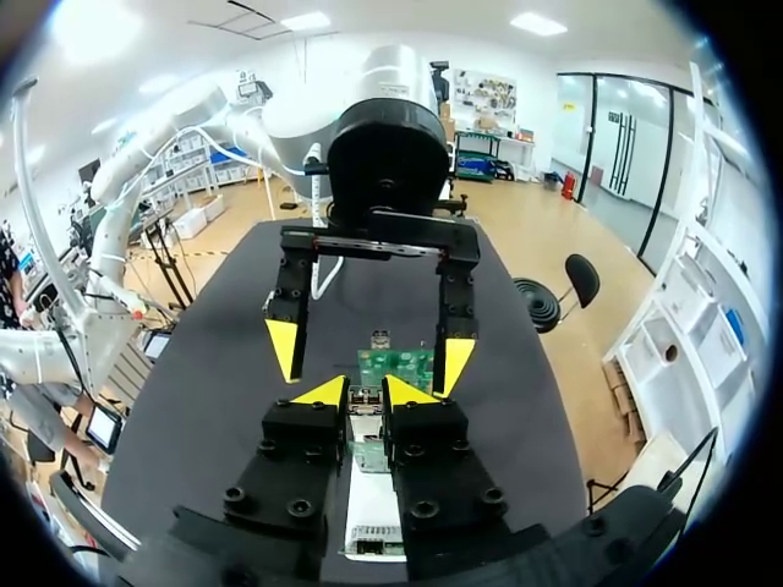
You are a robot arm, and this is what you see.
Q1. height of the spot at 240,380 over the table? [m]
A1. 0.000 meters.

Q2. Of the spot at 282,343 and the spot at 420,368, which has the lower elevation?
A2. The spot at 420,368.

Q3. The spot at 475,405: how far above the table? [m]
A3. 0.000 meters.

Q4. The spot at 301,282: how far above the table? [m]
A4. 0.212 meters.

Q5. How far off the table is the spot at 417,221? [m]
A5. 0.238 meters.

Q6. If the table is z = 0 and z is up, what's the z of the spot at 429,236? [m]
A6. 0.230 meters.

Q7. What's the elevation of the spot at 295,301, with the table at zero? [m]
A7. 0.209 meters.

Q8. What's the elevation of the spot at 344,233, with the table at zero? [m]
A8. 0.230 meters.

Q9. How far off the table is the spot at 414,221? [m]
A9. 0.238 meters.

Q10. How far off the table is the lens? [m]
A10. 0.309 meters.

